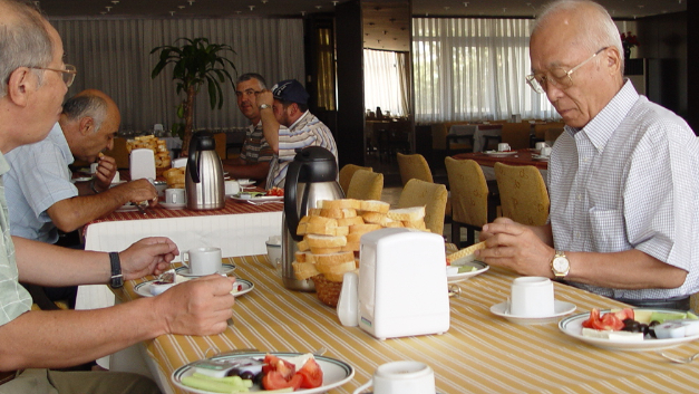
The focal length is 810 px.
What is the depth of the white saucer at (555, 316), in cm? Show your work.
Edges: (489, 310), (576, 309)
Actual size ≈ 16.8 cm
Apparent size = sqrt((576 - 489)^2 + (310 - 309)^2) = 87 px
Distance from the camera = focal length * actual size / apparent size = 810 * 16.8 / 87 = 156.4 cm
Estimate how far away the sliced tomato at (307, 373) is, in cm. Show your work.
Edges: (311, 357), (311, 388)
Actual size ≈ 4.5 cm
Apparent size = 388 - 357 = 31 px
Distance from the camera = focal length * actual size / apparent size = 810 * 4.5 / 31 = 117.6 cm
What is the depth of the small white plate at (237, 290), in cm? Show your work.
Edges: (135, 287), (254, 287)
Actual size ≈ 28.6 cm
Apparent size = 254 - 135 = 119 px
Distance from the camera = focal length * actual size / apparent size = 810 * 28.6 / 119 = 194.7 cm
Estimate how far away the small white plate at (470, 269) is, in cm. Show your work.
Edges: (447, 281), (488, 265)
Actual size ≈ 10.5 cm
Apparent size = sqrt((488 - 447)^2 + (281 - 265)^2) = 44 px
Distance from the camera = focal length * actual size / apparent size = 810 * 10.5 / 44 = 193.3 cm
